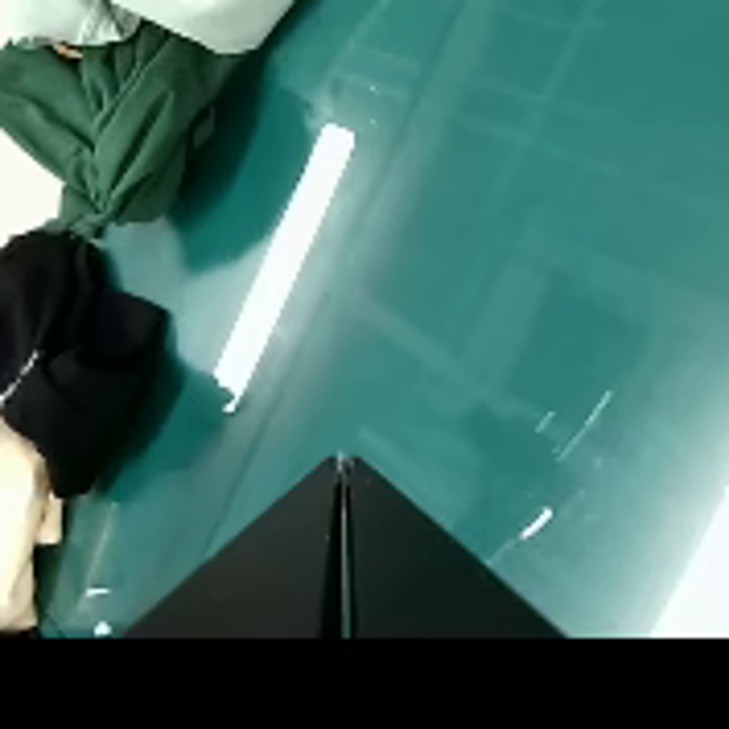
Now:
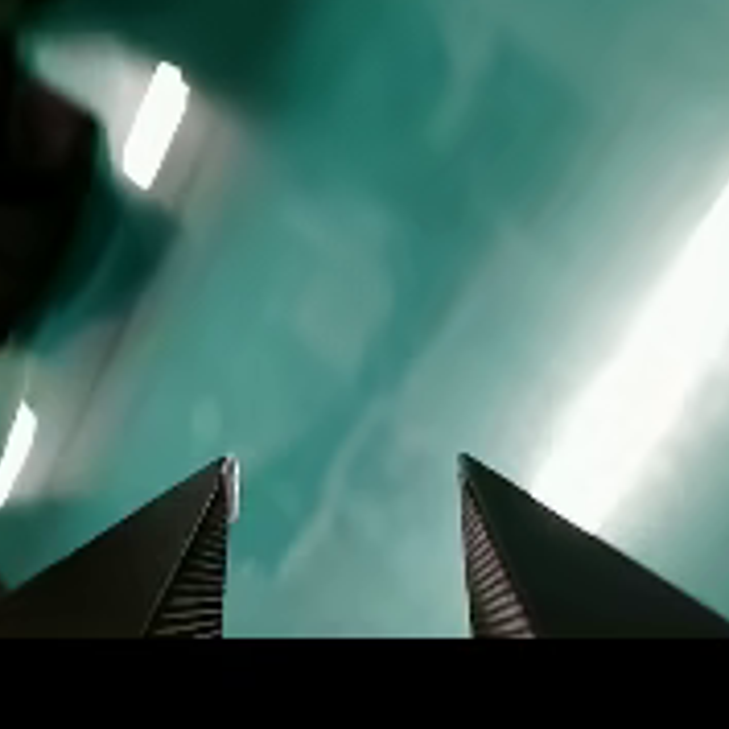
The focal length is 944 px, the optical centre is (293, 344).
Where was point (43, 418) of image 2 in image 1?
[118, 547]
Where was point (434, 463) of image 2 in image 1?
hidden
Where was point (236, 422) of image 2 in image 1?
hidden
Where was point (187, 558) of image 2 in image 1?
on the gripper
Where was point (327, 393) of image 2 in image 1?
hidden
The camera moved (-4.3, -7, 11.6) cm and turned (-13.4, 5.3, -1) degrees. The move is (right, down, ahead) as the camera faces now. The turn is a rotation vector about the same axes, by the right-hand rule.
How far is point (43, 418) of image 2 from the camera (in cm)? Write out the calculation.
Match in image 1: (118, 547)
Lens distortion: small
With the camera's turn undone = (118, 547) rotated by (13.4, -5.3, 1) degrees = (29, 321)
Parallax in y = 321 - 418 = -97 px
Pixels from centre = 321 - 344 = -23 px
Depth = (focal length * move down - pixels from centre * move ahead) / parallax = (944 * (-7) - (-23) * 11.6) / (-97) = (-6608 - (-266.8)) / (-97) = -6341.2 / (-97) = 65.4 cm
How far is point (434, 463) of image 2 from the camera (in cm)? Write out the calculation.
Match in image 1: hidden, so can't triangulate
Estimated depth ≈ 45.2 cm
